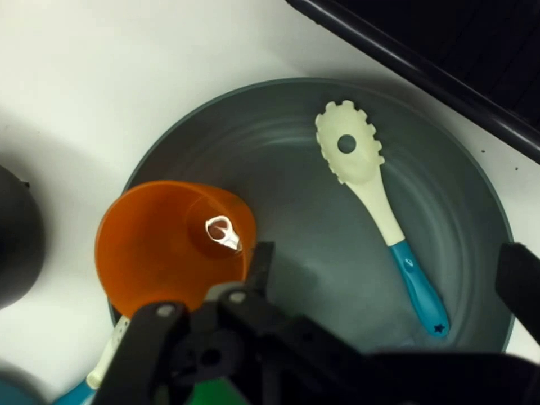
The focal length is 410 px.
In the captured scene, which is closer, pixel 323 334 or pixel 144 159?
pixel 323 334

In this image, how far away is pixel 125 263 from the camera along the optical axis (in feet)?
0.746

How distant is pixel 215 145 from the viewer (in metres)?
0.266

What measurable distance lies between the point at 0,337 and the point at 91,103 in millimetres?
196

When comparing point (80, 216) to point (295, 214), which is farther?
point (80, 216)

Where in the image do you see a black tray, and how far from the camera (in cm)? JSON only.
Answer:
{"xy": [449, 95], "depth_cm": 22.4}

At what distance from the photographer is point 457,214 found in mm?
245

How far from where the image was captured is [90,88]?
0.957ft

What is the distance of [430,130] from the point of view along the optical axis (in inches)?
8.89

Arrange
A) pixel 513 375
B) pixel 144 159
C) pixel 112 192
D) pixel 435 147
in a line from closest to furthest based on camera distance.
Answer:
pixel 513 375 → pixel 435 147 → pixel 144 159 → pixel 112 192

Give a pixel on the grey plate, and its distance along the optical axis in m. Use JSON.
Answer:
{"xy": [309, 236], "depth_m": 0.276}

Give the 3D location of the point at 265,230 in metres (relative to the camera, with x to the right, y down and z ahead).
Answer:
(-0.003, 0.019, 0.281)

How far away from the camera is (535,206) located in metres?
0.251

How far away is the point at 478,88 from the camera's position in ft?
0.802

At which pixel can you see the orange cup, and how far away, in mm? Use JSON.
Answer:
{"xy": [162, 253], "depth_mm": 254}

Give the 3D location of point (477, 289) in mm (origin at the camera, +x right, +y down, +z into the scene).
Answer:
(130, 55, 249)

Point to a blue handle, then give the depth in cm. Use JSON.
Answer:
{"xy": [419, 287], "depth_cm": 25.4}

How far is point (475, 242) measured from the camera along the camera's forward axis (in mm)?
243

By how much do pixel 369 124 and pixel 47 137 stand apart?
222 mm

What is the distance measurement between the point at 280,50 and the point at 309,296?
0.540 feet

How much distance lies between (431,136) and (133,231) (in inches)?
6.86
